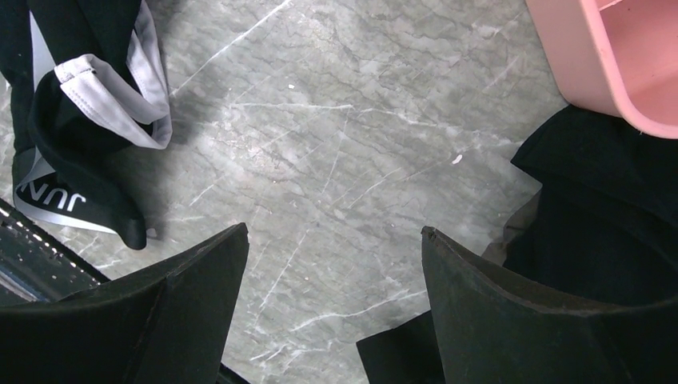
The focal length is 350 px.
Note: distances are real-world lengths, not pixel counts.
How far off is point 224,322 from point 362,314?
182 millimetres

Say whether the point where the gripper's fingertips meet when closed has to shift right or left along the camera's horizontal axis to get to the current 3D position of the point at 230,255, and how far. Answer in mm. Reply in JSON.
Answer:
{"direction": "left", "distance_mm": 37}

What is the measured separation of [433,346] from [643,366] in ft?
0.784

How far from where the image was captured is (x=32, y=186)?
28.9 centimetres

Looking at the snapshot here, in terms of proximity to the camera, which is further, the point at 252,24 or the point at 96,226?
the point at 96,226

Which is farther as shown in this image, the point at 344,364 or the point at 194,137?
the point at 344,364

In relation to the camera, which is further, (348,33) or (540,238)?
(348,33)

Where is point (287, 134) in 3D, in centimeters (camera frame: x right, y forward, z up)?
(-4.3, 26.0, 4.2)

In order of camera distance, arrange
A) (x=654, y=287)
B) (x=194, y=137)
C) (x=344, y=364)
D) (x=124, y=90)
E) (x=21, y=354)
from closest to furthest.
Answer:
(x=21, y=354) < (x=654, y=287) < (x=124, y=90) < (x=194, y=137) < (x=344, y=364)

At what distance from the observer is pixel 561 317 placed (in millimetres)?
52

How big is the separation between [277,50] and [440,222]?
6.73 inches

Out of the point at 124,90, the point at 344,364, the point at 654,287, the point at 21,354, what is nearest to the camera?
the point at 21,354

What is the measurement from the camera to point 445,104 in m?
0.235

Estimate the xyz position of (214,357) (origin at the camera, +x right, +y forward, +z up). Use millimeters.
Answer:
(-43, 114, -55)

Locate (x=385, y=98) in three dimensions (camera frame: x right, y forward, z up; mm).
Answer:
(28, 241, 64)

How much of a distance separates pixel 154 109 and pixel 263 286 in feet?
0.541

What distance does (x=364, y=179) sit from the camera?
0.258 m

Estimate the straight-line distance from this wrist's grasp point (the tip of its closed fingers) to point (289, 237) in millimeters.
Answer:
138

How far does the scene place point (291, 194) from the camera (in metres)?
0.271

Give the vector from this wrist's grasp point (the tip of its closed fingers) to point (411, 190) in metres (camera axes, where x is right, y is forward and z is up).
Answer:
(0.054, 0.104, 0.018)

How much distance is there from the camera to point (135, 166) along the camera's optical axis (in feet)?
0.956

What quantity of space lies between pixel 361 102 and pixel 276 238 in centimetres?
12.8

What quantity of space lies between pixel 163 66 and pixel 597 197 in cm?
30.5

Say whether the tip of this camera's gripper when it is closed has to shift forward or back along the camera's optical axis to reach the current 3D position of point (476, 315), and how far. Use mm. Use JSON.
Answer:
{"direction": "back", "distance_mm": 64}

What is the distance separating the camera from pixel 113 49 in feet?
0.802

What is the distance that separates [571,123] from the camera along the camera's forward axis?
0.663ft

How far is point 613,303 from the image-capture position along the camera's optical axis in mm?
185
